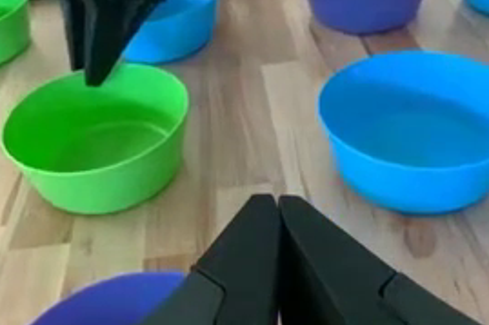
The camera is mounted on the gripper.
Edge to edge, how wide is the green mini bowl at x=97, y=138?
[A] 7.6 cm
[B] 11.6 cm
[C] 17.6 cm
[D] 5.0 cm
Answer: [B]
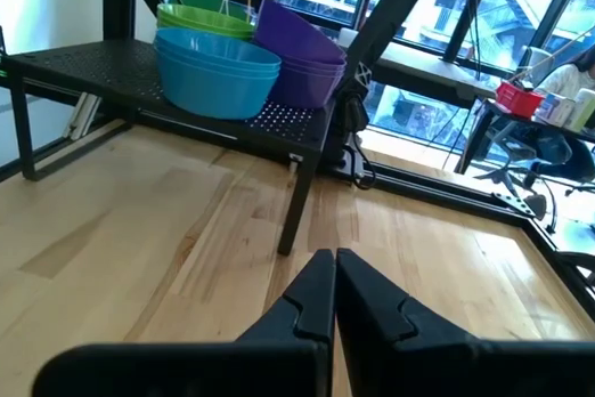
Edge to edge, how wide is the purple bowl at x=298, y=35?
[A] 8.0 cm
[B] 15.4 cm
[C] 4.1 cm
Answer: [C]
